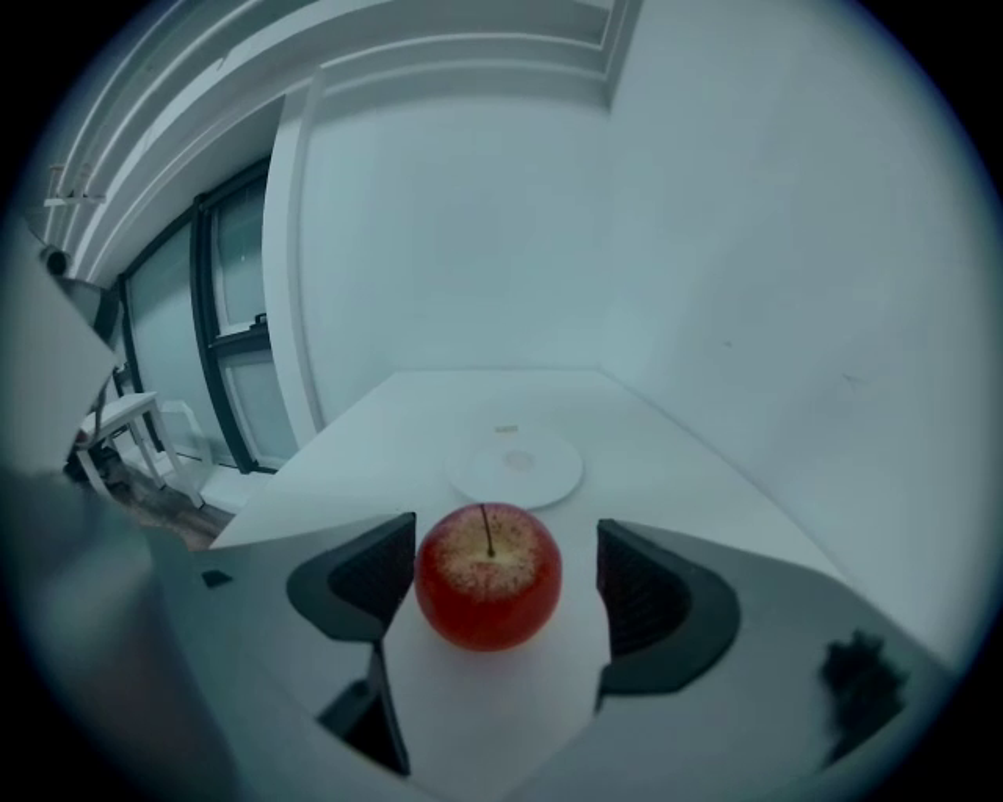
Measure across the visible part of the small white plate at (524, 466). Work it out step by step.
Actual span ≈ 16.2 cm
Edges: (447, 461), (582, 470)
Span in the image = √((582 − 447)² + (470 − 461)²) = 135 px
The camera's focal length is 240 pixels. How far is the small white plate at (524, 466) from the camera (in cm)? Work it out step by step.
Depth = focal length × actual span ÷ span in the image = 240 × 16.2 ÷ 135 = 28.8 cm
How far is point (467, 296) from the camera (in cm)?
59.4
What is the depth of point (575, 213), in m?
0.52
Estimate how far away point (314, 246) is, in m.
0.51
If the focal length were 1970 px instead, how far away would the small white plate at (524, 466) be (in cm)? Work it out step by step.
Depth = focal length × actual span ÷ span in the image = 1970 × 16.2 ÷ 135 = 236.4 cm
